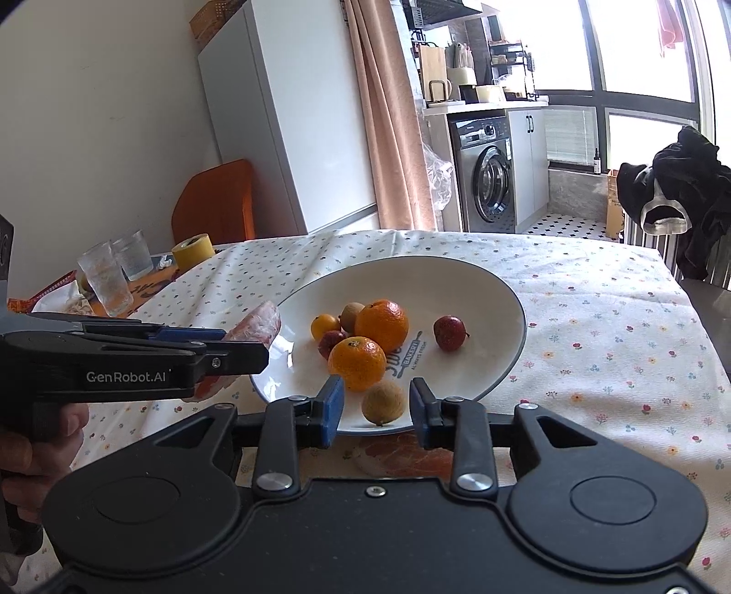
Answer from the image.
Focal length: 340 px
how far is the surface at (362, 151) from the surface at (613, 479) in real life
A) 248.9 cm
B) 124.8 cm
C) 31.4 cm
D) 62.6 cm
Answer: B
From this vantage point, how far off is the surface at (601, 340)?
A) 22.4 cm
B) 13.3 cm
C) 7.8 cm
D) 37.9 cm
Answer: A
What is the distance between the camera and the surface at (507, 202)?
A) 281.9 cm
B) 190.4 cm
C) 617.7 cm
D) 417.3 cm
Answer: B
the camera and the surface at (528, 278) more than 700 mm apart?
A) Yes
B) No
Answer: B
